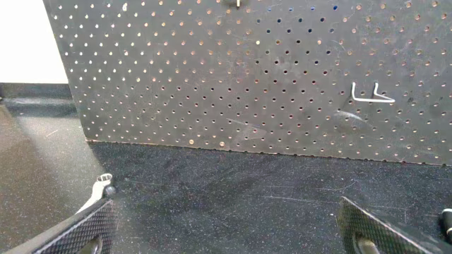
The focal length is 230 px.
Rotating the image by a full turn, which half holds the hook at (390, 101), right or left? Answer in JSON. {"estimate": "right"}
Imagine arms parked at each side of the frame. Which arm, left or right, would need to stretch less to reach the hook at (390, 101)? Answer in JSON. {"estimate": "right"}
